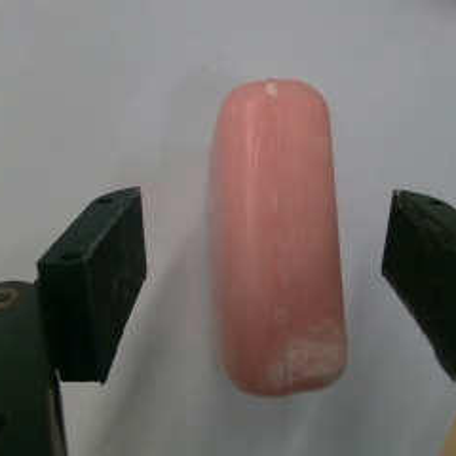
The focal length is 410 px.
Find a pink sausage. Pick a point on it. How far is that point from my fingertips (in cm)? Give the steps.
Where the fingertips would meet: at (257, 210), depth ≈ 10.8 cm
Pink sausage: at (274, 204), depth ≈ 9.9 cm
Forward = object depth - fingertip depth = 9.9 - 10.8 = -0.9 cm
Right of the fingertips ≈ 0.4 cm
Down from the fingertips ≈ -0.1 cm
Total distance = √(forward² + right² + down²) = √((-0.9)² + 0.4² + (-0.1)²) = 1.0 cm
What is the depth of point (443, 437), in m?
0.15
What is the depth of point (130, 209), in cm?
9.7
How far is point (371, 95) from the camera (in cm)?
16.9
